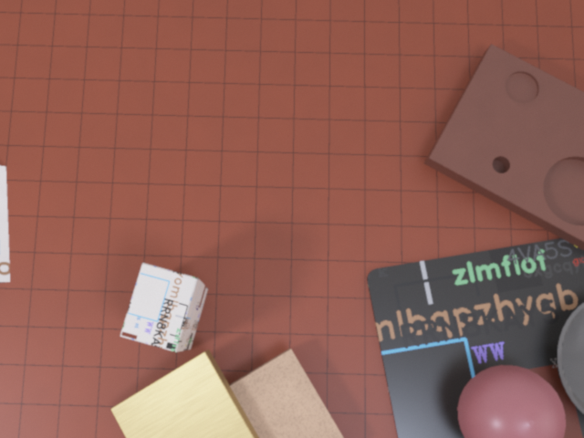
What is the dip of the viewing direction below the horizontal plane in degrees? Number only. 79
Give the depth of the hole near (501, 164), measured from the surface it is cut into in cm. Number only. 1
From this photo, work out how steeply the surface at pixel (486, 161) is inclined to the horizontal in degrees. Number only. 0
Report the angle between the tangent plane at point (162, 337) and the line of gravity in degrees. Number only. 90
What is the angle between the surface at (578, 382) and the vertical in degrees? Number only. 90
